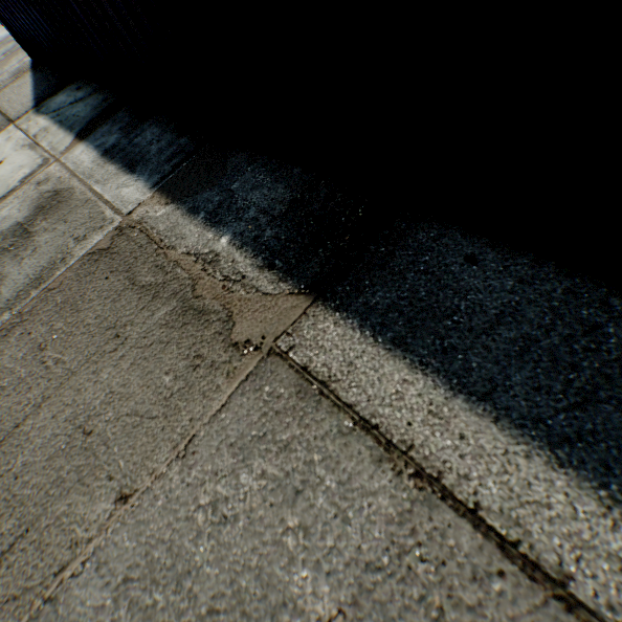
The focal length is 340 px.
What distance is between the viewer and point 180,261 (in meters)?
2.36

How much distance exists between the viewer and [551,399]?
4.44 ft

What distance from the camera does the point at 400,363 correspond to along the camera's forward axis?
1.58 meters

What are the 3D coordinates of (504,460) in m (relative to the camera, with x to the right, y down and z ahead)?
(0.74, 0.57, 1.30)

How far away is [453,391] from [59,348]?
2478 millimetres

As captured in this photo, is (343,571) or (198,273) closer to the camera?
(343,571)

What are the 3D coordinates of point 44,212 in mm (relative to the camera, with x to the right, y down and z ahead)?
(-2643, -979, 3272)

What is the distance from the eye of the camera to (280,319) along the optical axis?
1.89 metres

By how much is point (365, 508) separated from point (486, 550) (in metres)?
0.43

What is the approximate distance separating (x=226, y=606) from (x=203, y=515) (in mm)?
337

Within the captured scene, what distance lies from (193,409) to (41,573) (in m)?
0.98

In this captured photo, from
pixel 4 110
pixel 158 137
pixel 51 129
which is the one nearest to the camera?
pixel 158 137

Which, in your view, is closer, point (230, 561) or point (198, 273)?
point (230, 561)

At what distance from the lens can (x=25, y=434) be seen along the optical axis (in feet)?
6.51

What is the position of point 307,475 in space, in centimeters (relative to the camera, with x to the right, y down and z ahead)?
(-2, 72, 146)

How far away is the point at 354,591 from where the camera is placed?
4.02 ft

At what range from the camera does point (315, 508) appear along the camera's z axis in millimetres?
1387

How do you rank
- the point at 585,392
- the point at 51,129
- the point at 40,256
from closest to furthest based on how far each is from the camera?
the point at 585,392
the point at 40,256
the point at 51,129

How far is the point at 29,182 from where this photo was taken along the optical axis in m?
3.70

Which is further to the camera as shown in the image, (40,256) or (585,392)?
(40,256)

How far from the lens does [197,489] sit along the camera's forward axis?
5.09 ft

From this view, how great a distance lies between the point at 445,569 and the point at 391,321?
3.26 ft

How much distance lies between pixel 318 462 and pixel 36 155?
4.97 m
